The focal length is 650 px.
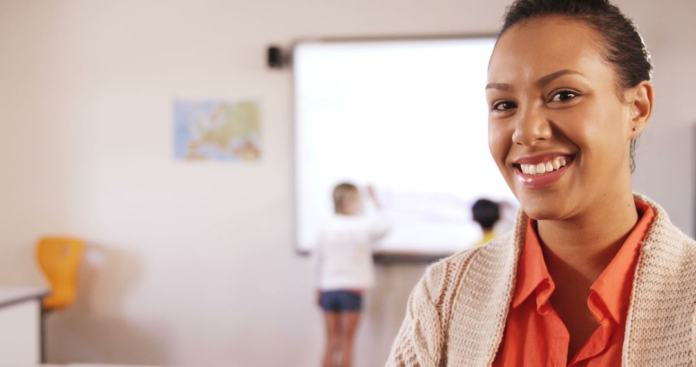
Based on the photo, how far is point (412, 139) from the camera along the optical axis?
4.00 metres

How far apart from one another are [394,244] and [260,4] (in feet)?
5.71

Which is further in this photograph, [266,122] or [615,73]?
[266,122]

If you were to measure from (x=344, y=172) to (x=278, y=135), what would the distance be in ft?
1.61

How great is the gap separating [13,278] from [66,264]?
1.91 feet

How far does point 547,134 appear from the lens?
0.81 metres

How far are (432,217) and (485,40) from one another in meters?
1.12

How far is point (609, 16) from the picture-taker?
0.85 m

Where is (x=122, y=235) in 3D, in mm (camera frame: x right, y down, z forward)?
(-1505, 351, 4312)

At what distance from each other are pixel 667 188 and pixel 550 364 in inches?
134

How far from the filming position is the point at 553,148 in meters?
0.81

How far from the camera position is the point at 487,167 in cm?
392

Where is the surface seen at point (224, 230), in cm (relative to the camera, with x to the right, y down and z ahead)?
(-81, 31, 422)

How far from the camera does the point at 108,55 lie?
14.0 feet

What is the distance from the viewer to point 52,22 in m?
4.33

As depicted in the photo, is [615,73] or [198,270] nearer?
[615,73]

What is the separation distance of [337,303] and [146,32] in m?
2.16

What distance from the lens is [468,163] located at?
3945 millimetres

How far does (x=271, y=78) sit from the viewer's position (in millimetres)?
4129

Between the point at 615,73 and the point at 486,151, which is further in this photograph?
the point at 486,151

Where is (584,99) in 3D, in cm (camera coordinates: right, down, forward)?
(29, -10, 79)
